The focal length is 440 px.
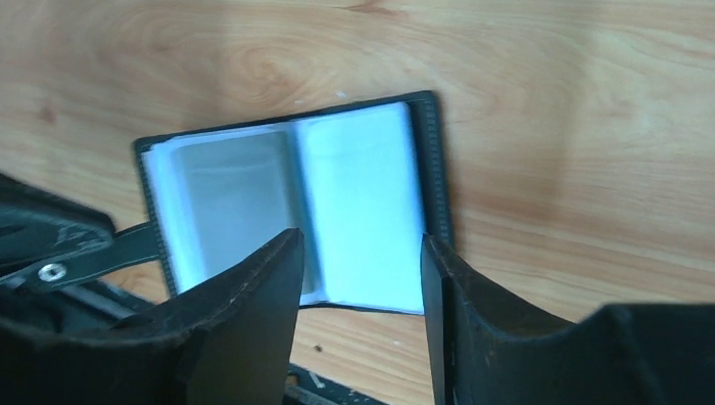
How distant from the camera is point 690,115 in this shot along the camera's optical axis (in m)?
0.149

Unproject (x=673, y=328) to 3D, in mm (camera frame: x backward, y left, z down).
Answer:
(-32, -24, 10)

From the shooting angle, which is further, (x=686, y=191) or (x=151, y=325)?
(x=686, y=191)

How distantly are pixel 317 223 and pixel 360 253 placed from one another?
1.05 inches

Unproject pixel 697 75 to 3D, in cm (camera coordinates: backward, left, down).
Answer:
(-14.5, -11.9, -4.4)

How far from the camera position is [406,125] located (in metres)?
0.192

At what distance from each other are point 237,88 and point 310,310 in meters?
0.128

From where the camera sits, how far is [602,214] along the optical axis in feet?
0.557

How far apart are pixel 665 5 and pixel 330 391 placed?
254 mm

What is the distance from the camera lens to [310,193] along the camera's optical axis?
8.69 inches

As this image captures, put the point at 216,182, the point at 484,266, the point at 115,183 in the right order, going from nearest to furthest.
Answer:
the point at 484,266 → the point at 216,182 → the point at 115,183

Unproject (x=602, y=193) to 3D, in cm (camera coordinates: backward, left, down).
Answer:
(-16.8, -9.7, -0.3)

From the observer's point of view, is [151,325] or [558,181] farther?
[558,181]

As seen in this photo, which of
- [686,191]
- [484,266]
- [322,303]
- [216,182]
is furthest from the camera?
[322,303]

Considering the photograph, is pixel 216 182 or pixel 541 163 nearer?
pixel 541 163

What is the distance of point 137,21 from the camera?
0.845 feet

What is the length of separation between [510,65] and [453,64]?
0.078 ft

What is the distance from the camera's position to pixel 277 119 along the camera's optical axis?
22.7 centimetres

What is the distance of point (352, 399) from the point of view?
261mm

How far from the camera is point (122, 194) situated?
30.0 cm

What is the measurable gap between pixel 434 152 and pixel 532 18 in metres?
0.066

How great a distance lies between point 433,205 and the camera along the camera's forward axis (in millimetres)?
196

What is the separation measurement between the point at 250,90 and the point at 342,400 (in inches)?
7.36
